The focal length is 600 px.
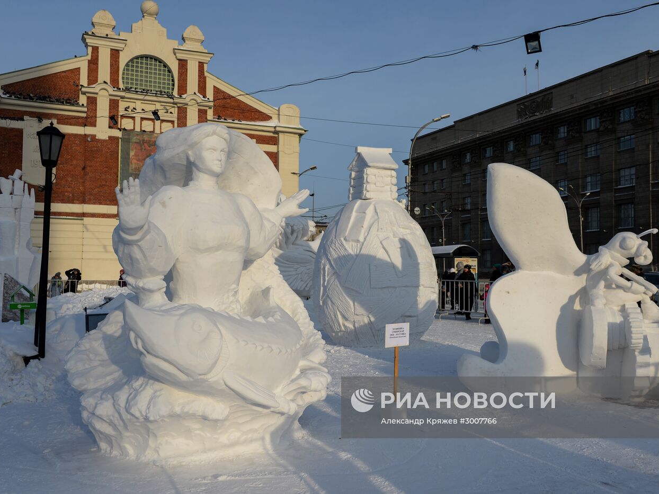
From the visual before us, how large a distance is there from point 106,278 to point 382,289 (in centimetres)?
1834

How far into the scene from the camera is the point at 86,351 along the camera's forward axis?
15.3 feet

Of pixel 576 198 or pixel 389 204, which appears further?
pixel 576 198

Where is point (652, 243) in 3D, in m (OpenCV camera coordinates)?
(15.59, -0.15, 28.66)

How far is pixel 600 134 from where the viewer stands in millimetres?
31910

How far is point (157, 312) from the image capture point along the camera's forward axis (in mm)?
3742

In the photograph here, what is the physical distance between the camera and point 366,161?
1027 centimetres

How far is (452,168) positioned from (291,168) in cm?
1750

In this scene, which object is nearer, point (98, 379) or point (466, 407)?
point (98, 379)

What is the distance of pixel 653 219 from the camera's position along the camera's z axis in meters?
29.1

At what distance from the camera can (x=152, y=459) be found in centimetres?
411

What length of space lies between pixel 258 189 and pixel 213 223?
89 centimetres

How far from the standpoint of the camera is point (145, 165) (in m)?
4.97

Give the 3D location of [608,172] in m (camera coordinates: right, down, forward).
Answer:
(14.65, -3.89, 31.21)

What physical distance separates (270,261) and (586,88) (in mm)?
32333

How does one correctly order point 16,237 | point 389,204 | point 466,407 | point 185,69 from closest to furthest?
point 466,407, point 389,204, point 16,237, point 185,69

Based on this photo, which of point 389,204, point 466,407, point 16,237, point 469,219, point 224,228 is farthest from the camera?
point 469,219

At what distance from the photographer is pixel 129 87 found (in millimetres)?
25905

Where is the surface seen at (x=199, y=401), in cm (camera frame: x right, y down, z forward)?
(-85, 102, 396)

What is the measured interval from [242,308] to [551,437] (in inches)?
107

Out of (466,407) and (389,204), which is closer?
(466,407)

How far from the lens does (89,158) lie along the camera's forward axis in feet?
82.8

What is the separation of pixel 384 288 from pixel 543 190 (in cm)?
353
